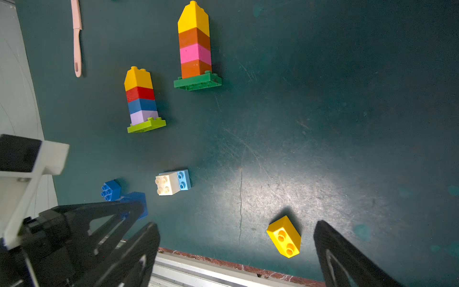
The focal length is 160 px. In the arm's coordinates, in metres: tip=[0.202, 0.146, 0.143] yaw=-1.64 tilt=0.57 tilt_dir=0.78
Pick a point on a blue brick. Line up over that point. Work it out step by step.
Blue brick: pixel (110, 193)
Spot straight below the gripper: (278, 172)
Gap right in the picture ~ -0.364 m
Gap up in the picture ~ -0.088 m
Picture right, in the arm's axes = (cos(yaw), sin(yaw)) = (cos(-1.64), sin(-1.64)) = (-0.069, -0.998)
Picture up, in the arm's axes = (-sin(yaw), cos(yaw)) = (0.998, -0.069)
Move = gap right * picture right + gap up * picture up = -0.364 * (-0.069, -0.998) + (-0.088) * (0.998, -0.069) = (-0.063, 0.369) m
Target = tip + move = (0.202, 0.146) + (-0.063, 0.369) = (0.139, 0.515) m
Length of the move = sqrt((-0.063)**2 + 0.369**2) = 0.374 m
Lined up to begin with (within 0.02 m)? 0.374 >= 0.02, so no
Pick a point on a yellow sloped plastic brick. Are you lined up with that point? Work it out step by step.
Yellow sloped plastic brick: pixel (193, 18)
Spot straight below the gripper: (278, 172)
Gap right in the picture ~ -0.108 m
Gap up in the picture ~ 0.189 m
Picture right, in the arm's axes = (cos(yaw), sin(yaw)) = (cos(-1.64), sin(-1.64)) = (-0.069, -0.998)
Picture up, in the arm's axes = (-sin(yaw), cos(yaw)) = (0.998, -0.069)
Move = gap right * picture right + gap up * picture up = -0.108 * (-0.069, -0.998) + 0.189 * (0.998, -0.069) = (0.196, 0.095) m
Target = tip + move = (0.202, 0.146) + (0.196, 0.095) = (0.398, 0.241) m
Length of the move = sqrt(0.196**2 + 0.095**2) = 0.218 m
Lined up (within 0.02 m)? 0.218 >= 0.02, so no
